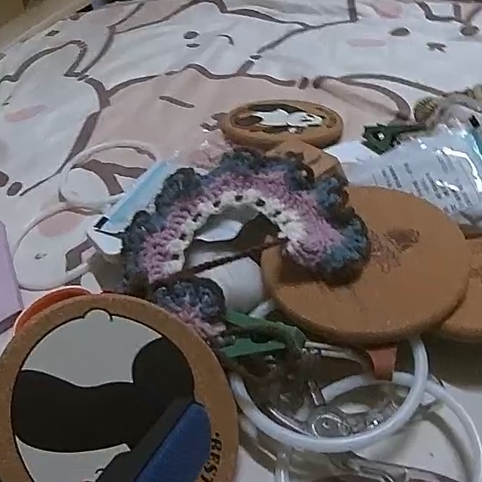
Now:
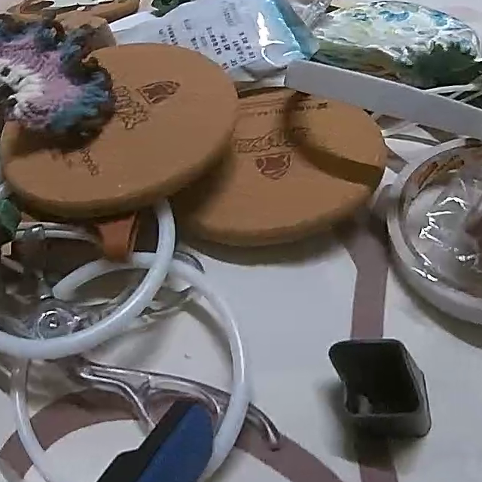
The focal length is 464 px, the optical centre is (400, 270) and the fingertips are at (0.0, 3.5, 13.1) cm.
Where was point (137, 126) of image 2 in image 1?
[392, 271]
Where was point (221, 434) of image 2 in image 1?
out of view
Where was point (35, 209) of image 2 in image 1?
[308, 331]
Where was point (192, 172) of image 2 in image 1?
[441, 314]
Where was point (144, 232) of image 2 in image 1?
[400, 356]
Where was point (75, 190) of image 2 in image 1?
[347, 321]
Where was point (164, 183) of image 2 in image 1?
[421, 323]
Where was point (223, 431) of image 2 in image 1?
out of view
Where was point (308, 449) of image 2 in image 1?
out of view
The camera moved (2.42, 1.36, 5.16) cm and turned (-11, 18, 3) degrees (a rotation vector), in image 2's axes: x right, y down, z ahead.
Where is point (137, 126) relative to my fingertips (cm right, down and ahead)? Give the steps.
In image 1: (392, 271)
Lens distortion: too large to triangulate
Depth ~ 13.6 cm
Right of the camera ~ -9.1 cm
Down from the camera ~ -4.9 cm
From the fingertips = (right, down, depth) - fingertips = (-9.1, -4.9, 13.6) - (0.0, 3.5, 13.1) = (-9.1, -8.4, 0.5) cm
Between the fingers? no
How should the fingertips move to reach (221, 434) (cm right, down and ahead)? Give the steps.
In image 1: out of view, so can't triangulate
Depth ~ 11.1 cm
Right of the camera ~ -4.7 cm
Down from the camera ~ 4.4 cm
From the fingertips = (right, down, depth) - fingertips = (-4.7, 4.4, 11.1) - (0.0, 3.5, 13.1) = (-4.7, 0.9, -2.0) cm
Between the fingers? maybe
